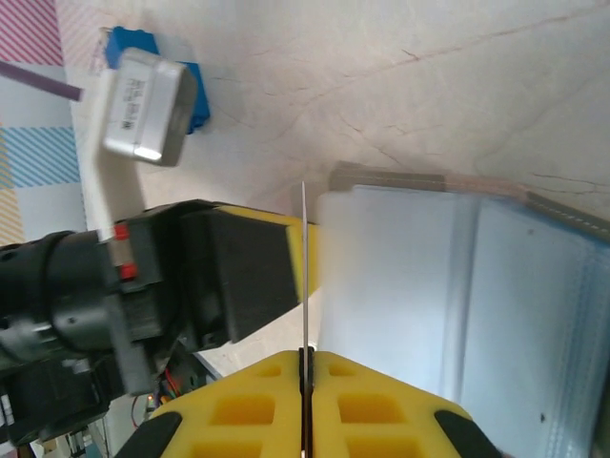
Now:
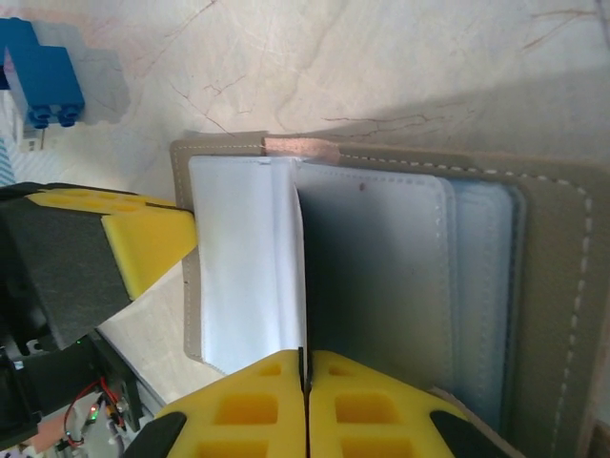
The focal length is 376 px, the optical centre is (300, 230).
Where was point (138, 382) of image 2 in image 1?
[209, 376]
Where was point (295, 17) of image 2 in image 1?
[518, 88]
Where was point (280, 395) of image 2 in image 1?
on the gripper
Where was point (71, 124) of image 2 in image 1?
[191, 132]
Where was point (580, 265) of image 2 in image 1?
out of view
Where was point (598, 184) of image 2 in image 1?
out of view
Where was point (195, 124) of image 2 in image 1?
[365, 155]
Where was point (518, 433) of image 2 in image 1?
out of view
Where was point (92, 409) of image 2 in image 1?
[149, 398]
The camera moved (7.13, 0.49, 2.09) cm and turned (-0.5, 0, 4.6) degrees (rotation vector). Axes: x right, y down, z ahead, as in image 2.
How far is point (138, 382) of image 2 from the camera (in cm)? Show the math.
Same point in image 1: (209, 376)
Lens distortion: small
Without the rotation = (209, 376) rotated by (0.5, 0, -4.6) degrees = (221, 379)
Parallax in x = 221 − 138 = 83 px
Pixels from centre = 221 − 300 = -79 px
Depth = (focal length × move right − pixels from centre × move ahead) / parallax = (376 × 7.13 − (-79) × 2.09) / 83 = (2680.88 − (-165.11)) / 83 = 2845.99 / 83 = 34.3 cm
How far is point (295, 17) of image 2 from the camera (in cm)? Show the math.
Same point in image 1: (518, 88)
Lens distortion: small
Without the rotation = (518, 88) rotated by (0.5, 0, -4.6) degrees = (507, 67)
Parallax in x = 507 − 295 = 212 px
Pixels from centre = 507 − 300 = 207 px
Depth = (focal length × move right − pixels from centre × move ahead) / parallax = (376 × 7.13 − 207 × 2.09) / 212 = (2680.88 − 432.63) / 212 = 2248.25 / 212 = 10.6 cm
